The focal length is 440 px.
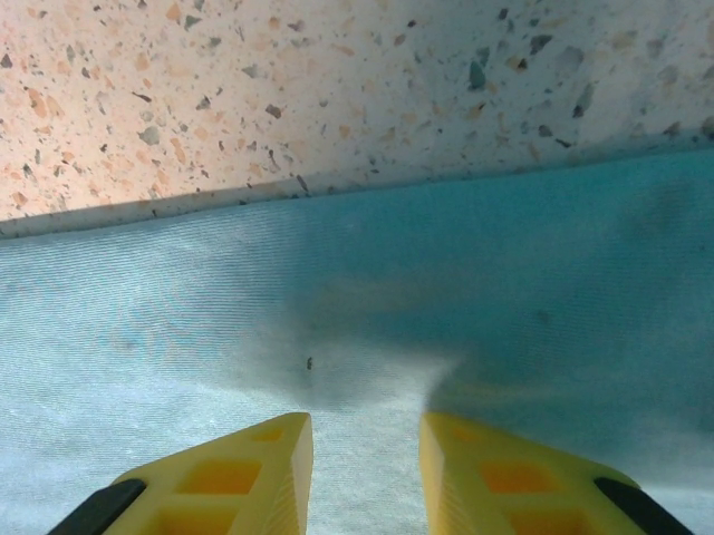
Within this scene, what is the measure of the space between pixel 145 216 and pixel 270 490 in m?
0.064

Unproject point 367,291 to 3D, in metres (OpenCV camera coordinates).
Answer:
(0.002, 0.004, 0.084)

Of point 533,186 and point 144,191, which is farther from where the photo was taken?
point 144,191

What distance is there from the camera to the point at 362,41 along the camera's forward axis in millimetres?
68

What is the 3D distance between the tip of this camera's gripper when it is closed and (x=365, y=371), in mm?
13

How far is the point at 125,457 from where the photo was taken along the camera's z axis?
12.1 cm

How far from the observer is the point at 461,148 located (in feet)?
0.235

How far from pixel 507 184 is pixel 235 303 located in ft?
0.192

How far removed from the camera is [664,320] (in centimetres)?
7.3

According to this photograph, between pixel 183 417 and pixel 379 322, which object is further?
pixel 183 417

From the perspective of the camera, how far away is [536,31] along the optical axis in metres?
0.062

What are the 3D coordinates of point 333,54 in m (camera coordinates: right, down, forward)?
(-0.004, -0.035, 0.070)

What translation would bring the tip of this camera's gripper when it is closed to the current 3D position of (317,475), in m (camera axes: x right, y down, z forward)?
(-0.012, 0.017, 0.017)

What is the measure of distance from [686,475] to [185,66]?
12.3cm

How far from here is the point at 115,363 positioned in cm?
10.6

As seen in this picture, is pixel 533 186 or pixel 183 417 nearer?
pixel 533 186

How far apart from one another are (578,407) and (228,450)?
6.6cm

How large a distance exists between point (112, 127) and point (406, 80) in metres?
0.059

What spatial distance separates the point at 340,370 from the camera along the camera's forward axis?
9.5cm

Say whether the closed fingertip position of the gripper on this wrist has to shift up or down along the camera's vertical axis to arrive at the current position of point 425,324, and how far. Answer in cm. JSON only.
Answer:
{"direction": "up", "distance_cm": 2.4}

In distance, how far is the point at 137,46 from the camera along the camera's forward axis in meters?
0.077

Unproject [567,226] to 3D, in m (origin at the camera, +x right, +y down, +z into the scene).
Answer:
(0.034, -0.007, 0.070)

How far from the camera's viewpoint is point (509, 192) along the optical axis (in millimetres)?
71

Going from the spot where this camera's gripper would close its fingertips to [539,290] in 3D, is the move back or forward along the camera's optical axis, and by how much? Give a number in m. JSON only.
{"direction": "back", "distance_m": 0.017}

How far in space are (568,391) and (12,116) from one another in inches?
4.97
